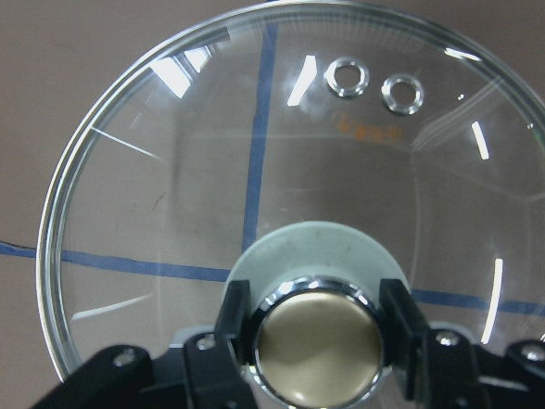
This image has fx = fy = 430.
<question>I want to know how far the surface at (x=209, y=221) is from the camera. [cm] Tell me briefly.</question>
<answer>About 32.0 cm.</answer>
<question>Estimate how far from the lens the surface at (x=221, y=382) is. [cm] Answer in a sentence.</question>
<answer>Its depth is about 9.0 cm.</answer>
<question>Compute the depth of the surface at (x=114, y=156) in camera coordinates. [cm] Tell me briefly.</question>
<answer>Around 31.5 cm.</answer>
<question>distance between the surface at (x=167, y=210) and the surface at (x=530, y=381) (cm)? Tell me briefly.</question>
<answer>Best guess: 26.3 cm.</answer>
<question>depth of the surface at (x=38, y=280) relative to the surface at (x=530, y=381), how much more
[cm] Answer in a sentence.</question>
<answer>That's about 9.5 cm.</answer>
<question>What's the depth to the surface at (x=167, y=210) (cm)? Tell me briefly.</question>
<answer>About 31.8 cm.</answer>
